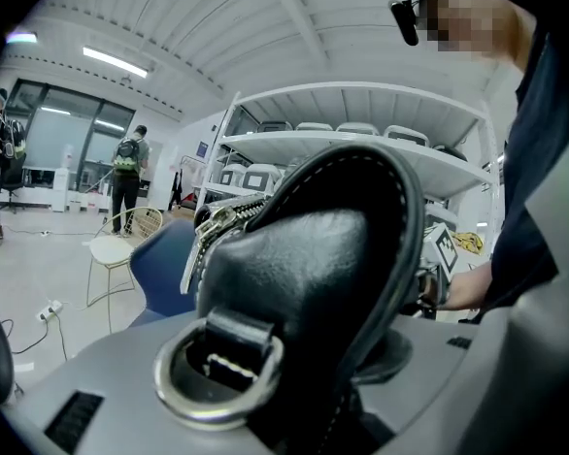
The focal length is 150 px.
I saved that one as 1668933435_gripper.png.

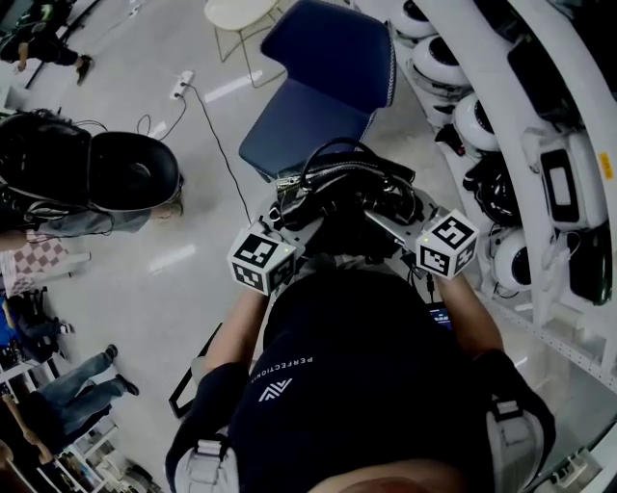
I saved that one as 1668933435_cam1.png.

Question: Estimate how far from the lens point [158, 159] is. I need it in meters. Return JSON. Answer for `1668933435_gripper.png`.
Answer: {"estimate_m": 2.65}

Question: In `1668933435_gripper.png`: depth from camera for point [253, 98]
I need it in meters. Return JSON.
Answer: {"estimate_m": 1.03}

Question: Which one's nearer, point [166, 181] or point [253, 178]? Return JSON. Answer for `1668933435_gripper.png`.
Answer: {"estimate": "point [253, 178]"}

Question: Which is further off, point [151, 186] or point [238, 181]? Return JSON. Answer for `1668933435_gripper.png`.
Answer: {"estimate": "point [151, 186]"}

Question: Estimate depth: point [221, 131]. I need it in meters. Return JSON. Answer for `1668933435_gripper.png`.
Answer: {"estimate_m": 1.14}

